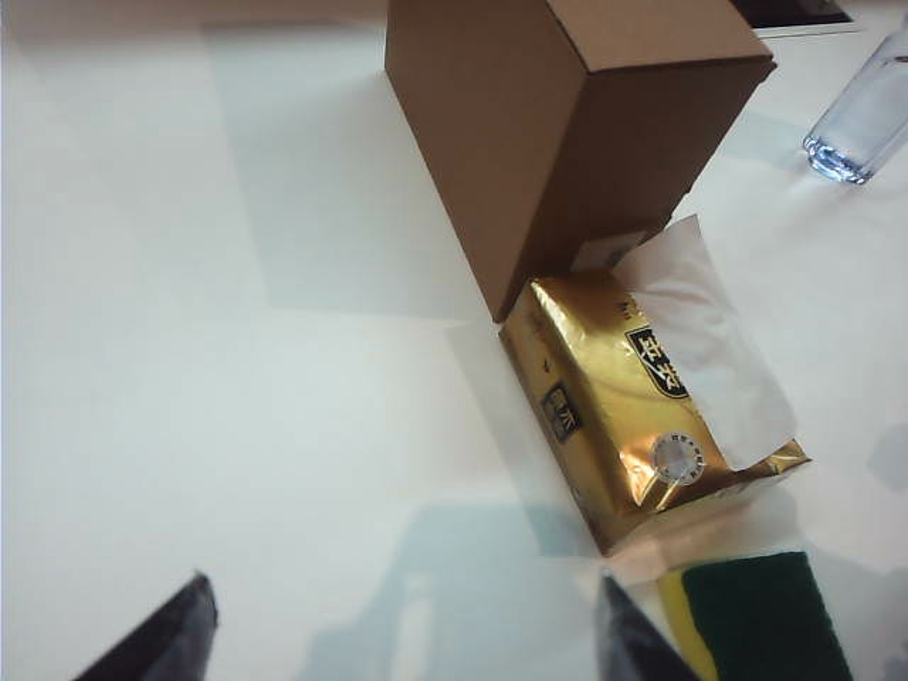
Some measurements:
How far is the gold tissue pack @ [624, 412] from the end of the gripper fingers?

about 0.223 meters

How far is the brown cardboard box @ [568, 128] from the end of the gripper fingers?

about 0.217 meters

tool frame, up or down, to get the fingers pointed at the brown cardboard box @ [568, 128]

up

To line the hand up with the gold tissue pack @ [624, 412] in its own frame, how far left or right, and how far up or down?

right by 0.082 meters / down by 0.096 meters

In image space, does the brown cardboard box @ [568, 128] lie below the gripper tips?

no

